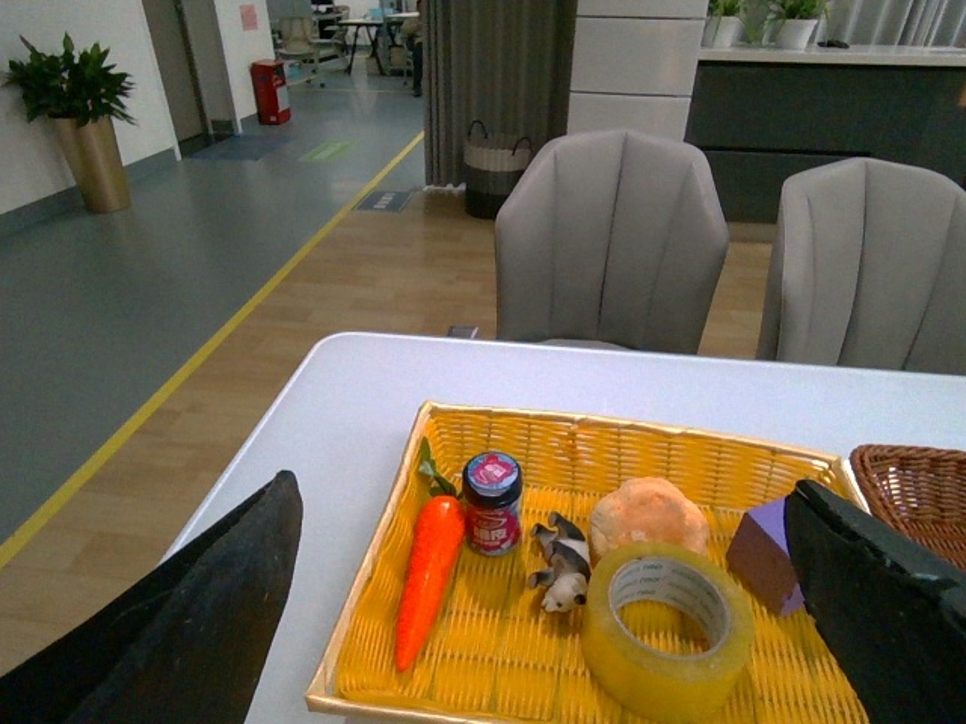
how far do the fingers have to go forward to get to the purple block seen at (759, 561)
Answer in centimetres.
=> 24.4 cm
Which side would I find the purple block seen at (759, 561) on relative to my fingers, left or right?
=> right
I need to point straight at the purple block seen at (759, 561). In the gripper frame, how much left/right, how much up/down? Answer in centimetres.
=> 20.3 cm to the right; 28.5 cm down
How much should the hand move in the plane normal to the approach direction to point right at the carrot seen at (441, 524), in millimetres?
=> 40 mm to the left; 275 mm down
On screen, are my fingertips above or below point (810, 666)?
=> above
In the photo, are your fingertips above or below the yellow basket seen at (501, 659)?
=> above
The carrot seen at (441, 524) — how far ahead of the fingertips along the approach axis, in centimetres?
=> 27.6 cm
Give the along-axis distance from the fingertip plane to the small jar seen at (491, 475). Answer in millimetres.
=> 280 mm
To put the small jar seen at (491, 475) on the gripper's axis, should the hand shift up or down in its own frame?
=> down
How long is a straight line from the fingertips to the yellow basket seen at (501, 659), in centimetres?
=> 37.0 cm
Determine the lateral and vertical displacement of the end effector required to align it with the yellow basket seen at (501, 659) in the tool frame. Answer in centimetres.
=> 0.5 cm to the right; 31.9 cm down
